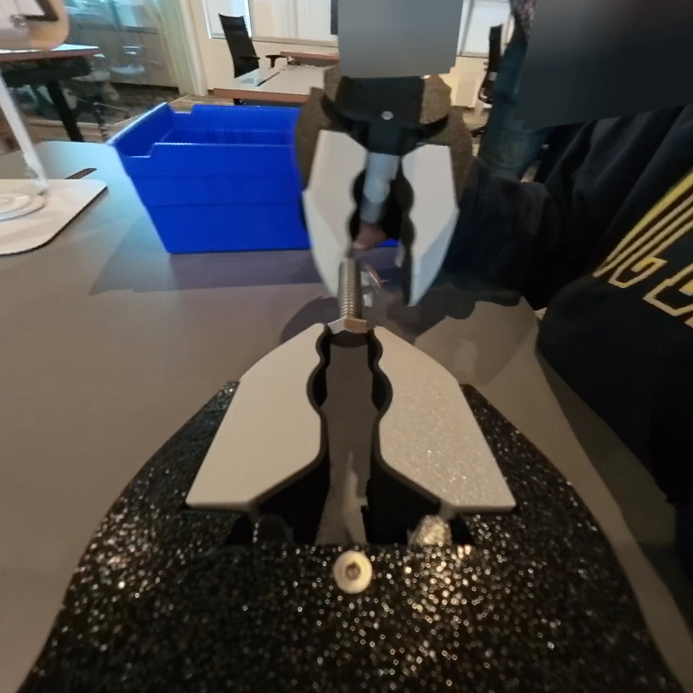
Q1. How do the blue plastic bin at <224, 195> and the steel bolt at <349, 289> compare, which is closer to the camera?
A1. the steel bolt

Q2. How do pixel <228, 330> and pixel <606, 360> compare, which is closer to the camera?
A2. pixel <606, 360>

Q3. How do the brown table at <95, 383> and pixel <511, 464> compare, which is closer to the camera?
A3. pixel <511, 464>

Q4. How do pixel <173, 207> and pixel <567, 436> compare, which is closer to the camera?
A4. pixel <567, 436>

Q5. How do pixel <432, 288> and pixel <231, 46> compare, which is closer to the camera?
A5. pixel <432, 288>

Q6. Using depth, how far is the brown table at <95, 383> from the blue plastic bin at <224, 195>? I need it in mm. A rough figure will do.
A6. 197mm

